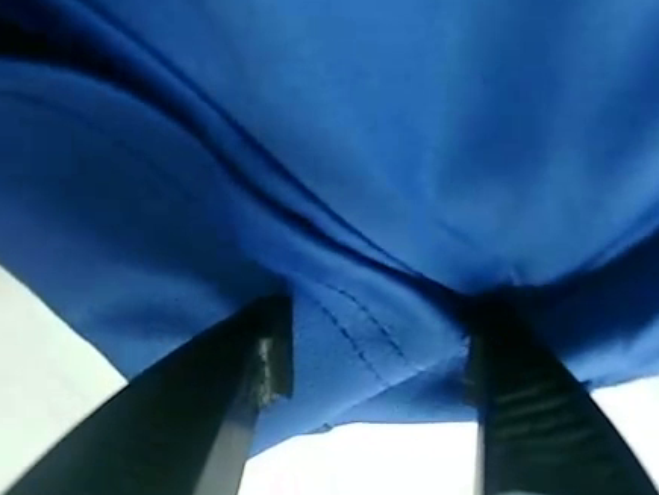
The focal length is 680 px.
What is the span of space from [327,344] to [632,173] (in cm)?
6.2

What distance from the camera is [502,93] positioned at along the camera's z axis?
0.336ft

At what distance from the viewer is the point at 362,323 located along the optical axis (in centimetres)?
12.9

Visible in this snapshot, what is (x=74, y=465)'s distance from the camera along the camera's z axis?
87 mm

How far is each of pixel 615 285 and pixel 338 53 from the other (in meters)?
0.061

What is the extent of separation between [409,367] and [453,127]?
5.0cm

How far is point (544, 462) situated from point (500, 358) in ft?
0.079

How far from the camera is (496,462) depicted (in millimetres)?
88

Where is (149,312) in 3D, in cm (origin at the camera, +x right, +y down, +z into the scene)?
(-3.5, 1.3, 13.4)

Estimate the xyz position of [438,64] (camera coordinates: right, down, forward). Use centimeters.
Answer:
(1.6, -2.7, 10.0)

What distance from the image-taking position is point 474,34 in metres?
0.097

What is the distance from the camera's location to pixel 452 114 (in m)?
0.105

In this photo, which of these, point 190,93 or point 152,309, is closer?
point 190,93

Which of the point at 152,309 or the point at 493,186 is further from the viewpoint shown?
the point at 152,309

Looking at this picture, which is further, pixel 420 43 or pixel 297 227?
pixel 297 227

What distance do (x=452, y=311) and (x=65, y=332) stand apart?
7.6 cm

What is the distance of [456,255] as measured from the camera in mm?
121

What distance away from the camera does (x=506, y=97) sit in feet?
0.337

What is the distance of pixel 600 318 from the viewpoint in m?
0.119

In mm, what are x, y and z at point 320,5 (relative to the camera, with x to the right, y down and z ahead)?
(-1, -34, 95)

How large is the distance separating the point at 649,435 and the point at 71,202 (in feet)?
0.403
